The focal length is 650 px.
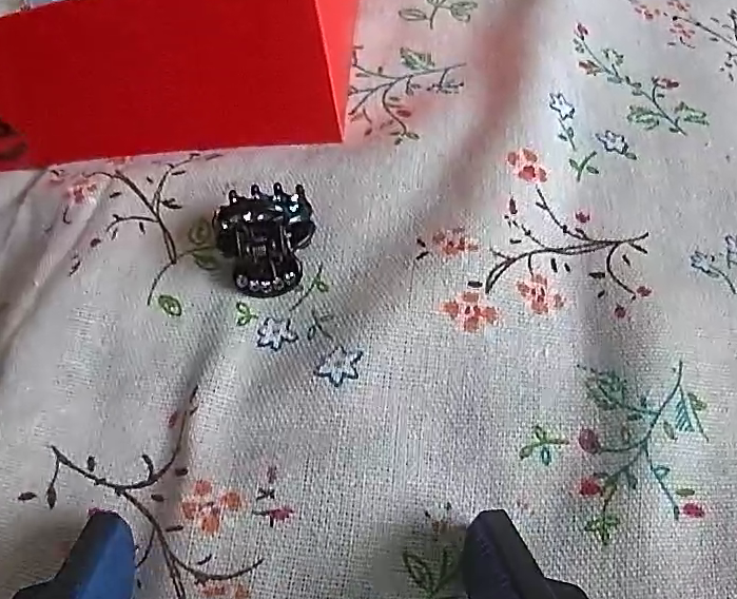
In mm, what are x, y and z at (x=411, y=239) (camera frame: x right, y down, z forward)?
(10, -14, 153)

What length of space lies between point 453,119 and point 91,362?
114 millimetres

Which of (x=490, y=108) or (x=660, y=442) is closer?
(x=660, y=442)

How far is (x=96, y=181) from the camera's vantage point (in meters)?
0.170

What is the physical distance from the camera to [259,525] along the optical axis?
0.377 ft

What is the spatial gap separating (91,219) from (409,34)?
0.390 ft

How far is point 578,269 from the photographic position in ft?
0.496

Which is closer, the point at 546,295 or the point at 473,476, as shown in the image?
the point at 473,476

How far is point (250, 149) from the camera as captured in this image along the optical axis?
174 mm

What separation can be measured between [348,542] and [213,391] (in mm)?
44

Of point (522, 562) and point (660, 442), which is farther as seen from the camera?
point (660, 442)

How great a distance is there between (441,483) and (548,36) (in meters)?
0.148

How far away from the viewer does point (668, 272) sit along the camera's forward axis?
147mm

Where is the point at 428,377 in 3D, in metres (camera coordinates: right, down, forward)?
(0.013, 0.016, 0.135)

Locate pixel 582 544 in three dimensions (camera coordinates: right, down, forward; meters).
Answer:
(0.042, 0.045, 0.112)

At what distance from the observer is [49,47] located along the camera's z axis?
0.145 meters

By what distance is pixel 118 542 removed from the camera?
100mm

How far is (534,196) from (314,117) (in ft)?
0.198

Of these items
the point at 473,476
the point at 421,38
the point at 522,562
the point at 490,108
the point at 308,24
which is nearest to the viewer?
the point at 522,562

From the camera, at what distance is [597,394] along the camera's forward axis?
0.131m

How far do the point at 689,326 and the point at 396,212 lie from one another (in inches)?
2.96

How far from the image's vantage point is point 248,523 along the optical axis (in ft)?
0.378

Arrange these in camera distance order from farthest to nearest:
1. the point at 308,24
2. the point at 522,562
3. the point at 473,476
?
1. the point at 308,24
2. the point at 473,476
3. the point at 522,562
